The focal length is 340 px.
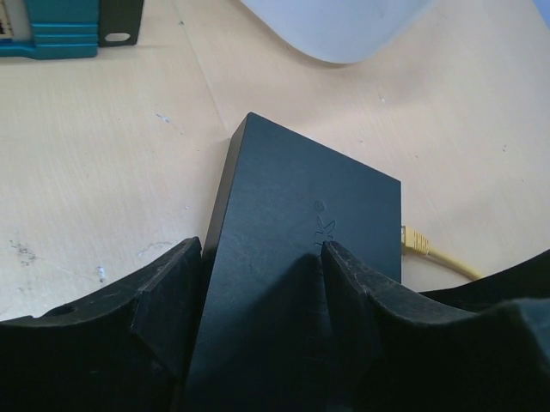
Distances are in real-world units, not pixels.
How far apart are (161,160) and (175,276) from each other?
72 mm

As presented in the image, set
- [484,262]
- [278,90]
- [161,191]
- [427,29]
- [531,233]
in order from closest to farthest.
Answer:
[161,191], [278,90], [484,262], [531,233], [427,29]

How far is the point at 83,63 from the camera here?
0.16 meters

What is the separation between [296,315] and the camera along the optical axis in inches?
5.48

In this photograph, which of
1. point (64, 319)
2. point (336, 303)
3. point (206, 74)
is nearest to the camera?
point (64, 319)

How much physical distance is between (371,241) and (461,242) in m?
0.12

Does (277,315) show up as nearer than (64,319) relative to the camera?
No

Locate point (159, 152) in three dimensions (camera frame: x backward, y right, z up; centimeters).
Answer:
(-15.9, -5.6, 2.8)

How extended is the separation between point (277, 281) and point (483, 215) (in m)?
0.21

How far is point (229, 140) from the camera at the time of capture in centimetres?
18.0

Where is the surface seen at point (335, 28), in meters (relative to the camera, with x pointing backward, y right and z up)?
(-0.195, 0.034, 0.107)

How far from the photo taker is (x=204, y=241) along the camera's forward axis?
6.15 inches

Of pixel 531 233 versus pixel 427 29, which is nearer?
pixel 531 233

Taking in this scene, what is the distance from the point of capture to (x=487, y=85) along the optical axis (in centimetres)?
35.0

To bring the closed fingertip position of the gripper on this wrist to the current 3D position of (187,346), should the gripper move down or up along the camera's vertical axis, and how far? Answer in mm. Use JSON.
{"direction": "down", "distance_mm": 32}

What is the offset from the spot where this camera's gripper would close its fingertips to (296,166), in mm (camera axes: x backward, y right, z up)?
(-11, 15, 37)

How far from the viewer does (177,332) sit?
108mm

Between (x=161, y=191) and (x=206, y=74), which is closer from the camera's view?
(x=161, y=191)

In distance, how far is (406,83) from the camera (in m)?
0.28

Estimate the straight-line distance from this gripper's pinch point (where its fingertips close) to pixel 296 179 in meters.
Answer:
0.04

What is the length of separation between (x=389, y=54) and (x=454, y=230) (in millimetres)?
154

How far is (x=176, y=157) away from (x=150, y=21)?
8.0 centimetres

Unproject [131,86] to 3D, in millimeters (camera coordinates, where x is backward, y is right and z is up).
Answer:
(-163, -72, 61)

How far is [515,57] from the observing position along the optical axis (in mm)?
411

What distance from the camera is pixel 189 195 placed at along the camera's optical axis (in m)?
0.16

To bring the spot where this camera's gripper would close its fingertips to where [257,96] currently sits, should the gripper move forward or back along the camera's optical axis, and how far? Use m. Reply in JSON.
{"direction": "forward", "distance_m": 0.049}

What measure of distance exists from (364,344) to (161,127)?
135mm
